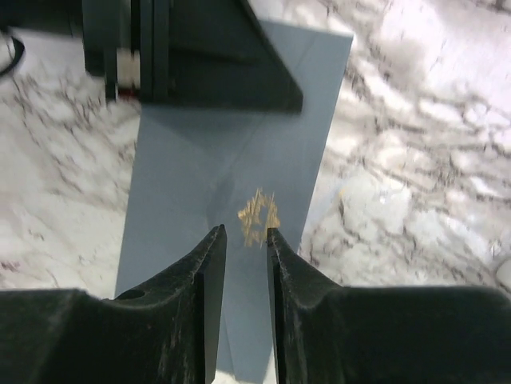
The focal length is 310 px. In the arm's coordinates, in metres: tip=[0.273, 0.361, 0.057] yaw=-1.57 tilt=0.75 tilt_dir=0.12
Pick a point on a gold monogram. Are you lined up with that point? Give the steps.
Gold monogram: pixel (249, 215)
Where the gripper would land, going straight down: (256, 217)
Offset right in the picture: about -0.004 m
Offset up in the picture: about 0.002 m
Picture right, in the arm's axes = (cos(yaw), sin(yaw)) = (cos(-1.57), sin(-1.57)) = (0.001, -1.000)
Picture up, in the arm's axes = (-sin(yaw), cos(yaw)) = (1.000, 0.001)
Move = offset right * picture right + offset up * picture up = -0.004 * (0.001, -1.000) + 0.002 * (1.000, 0.001) = (0.002, 0.004) m
Goal = tip + move = (0.273, 0.361) + (0.002, 0.004) = (0.275, 0.365) m
Distance to move = sqrt(0.002^2 + 0.004^2) = 0.004 m
Lined up (within 0.02 m)? 0.004 < 0.02, so yes
